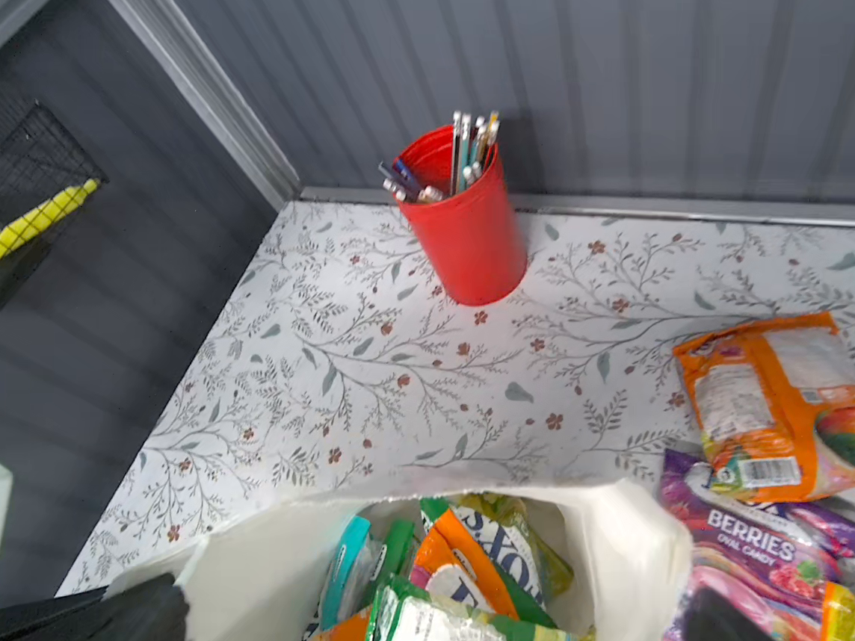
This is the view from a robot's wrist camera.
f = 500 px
Input: How far forward must the end effector still travel before its fingertips draw even with the orange packet near [782, 403] in cm? Answer in a sentence. If something is missing from the image, reply 'skip'.
Output: Depth-wise, along the approach, the orange packet near [782, 403] lies in front of the fingers by 24.6 cm.
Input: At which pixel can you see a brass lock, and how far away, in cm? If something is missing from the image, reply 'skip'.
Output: skip
